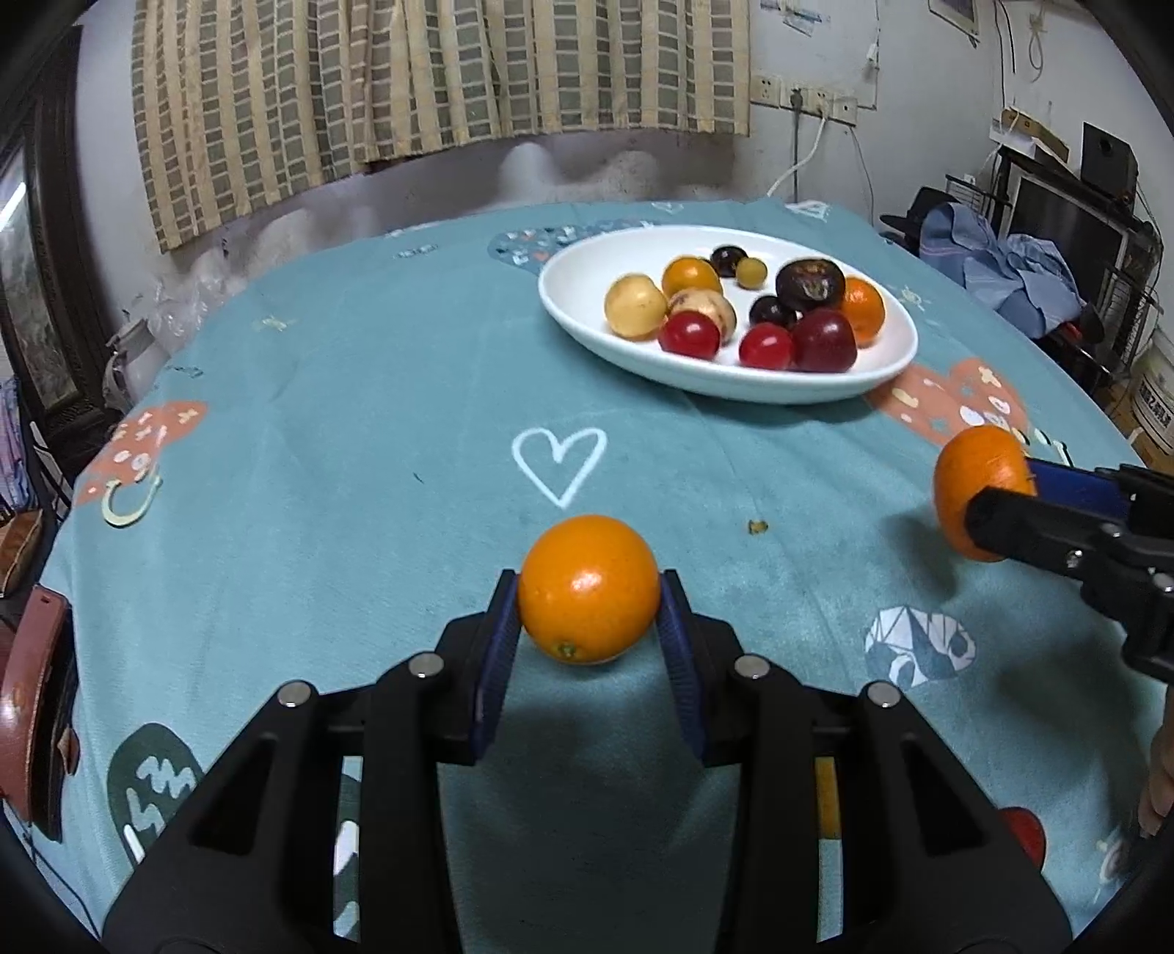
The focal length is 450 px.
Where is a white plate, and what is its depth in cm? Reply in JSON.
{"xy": [577, 279], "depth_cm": 30.4}
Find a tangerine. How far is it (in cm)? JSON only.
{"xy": [862, 306], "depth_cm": 23.2}
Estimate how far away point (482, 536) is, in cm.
17.2
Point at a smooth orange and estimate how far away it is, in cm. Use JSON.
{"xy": [588, 581], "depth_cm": 10.2}
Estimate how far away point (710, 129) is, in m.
0.74
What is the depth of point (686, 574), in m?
0.15
